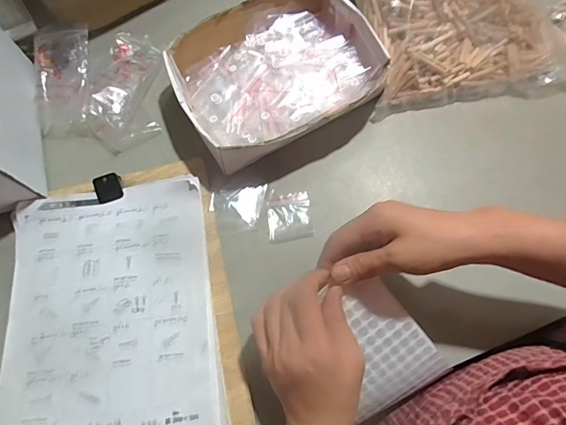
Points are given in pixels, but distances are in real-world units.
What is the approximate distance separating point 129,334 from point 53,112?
0.30m

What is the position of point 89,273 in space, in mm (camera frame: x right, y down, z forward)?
(-211, 66, 459)

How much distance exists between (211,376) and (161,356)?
0.06 metres

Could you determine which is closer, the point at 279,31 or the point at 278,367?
the point at 278,367

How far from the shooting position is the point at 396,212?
350 millimetres

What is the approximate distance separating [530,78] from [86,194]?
57.9cm

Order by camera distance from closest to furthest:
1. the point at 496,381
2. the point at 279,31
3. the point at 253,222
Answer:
the point at 496,381
the point at 253,222
the point at 279,31

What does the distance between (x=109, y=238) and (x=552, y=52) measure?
60.7cm

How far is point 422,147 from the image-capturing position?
1.698ft

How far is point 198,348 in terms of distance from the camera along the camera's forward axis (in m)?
0.43

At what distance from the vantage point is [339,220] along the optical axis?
1.589ft

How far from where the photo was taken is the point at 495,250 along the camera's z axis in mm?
325

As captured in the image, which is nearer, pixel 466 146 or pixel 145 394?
pixel 145 394

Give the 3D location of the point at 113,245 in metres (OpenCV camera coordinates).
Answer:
(-0.189, 0.036, 0.470)

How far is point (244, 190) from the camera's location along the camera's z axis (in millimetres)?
492

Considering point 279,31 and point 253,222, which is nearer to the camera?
point 253,222

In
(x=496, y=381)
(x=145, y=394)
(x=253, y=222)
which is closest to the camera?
(x=496, y=381)

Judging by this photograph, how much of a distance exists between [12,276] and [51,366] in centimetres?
11.2

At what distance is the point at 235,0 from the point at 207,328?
0.50m

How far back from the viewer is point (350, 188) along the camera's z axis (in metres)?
0.49

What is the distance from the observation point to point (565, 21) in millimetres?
551

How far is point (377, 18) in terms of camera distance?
0.52 metres

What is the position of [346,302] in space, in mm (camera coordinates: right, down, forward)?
(60, 84, 393)
